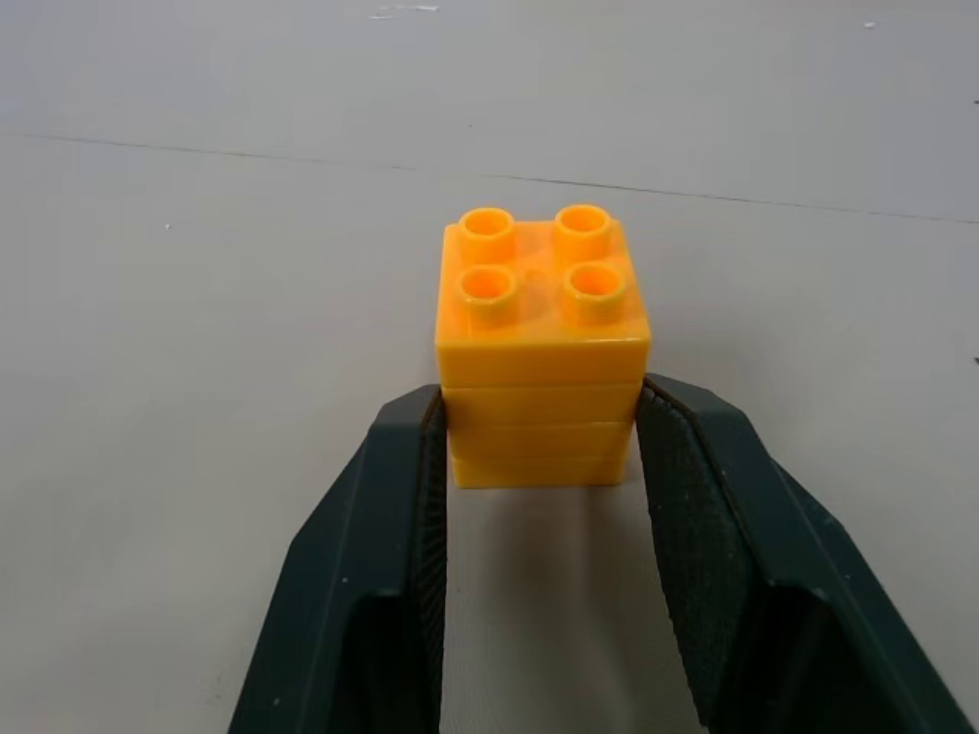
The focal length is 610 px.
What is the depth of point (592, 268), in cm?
9.0
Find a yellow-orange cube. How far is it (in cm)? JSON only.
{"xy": [539, 344], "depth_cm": 8.6}
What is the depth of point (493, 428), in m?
0.101
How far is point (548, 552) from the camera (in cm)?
9.8
